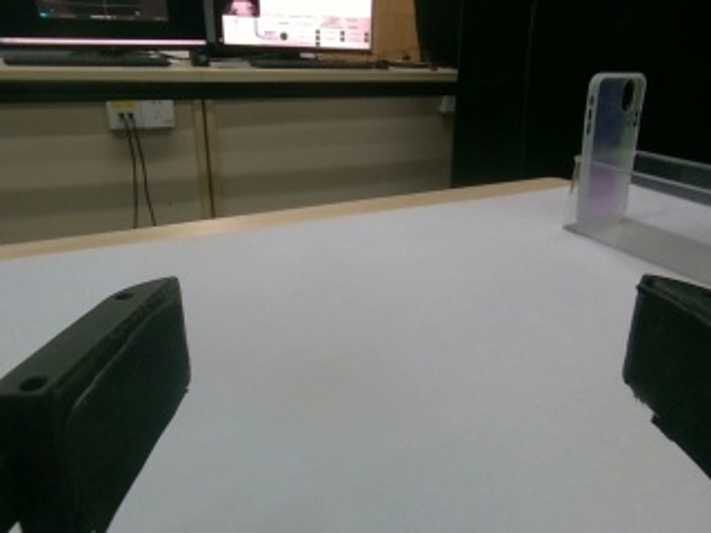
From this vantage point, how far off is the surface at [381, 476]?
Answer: 206 mm
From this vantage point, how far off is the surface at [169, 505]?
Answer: 190 mm
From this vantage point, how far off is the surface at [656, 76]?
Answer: 1071 mm
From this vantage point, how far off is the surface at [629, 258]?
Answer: 430 mm
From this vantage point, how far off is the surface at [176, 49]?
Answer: 1624 mm
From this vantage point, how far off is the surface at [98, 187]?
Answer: 1339 mm
